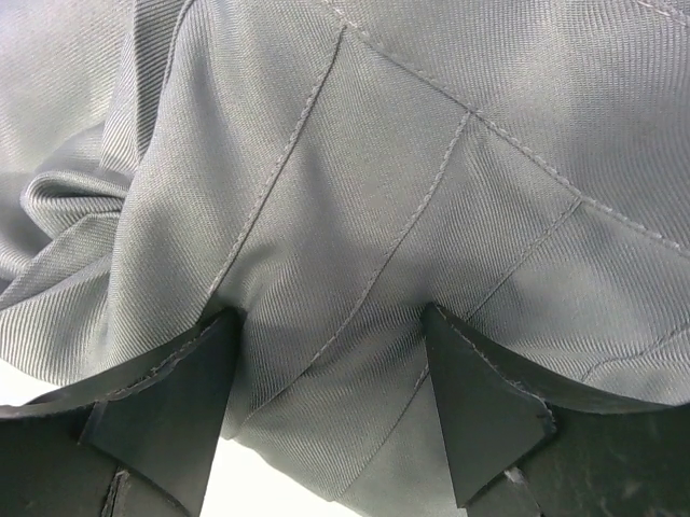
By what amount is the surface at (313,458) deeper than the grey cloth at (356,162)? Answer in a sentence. It's 2.2 cm deeper.
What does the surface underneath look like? It is a plain, bright white surface, visible only in small patches near the bottom and left.
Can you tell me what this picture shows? It is a close-up of a crumpled grey cloth with stitched seams, with two dark gripper fingers pressing against it from below.
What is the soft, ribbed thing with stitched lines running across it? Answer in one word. Fabric
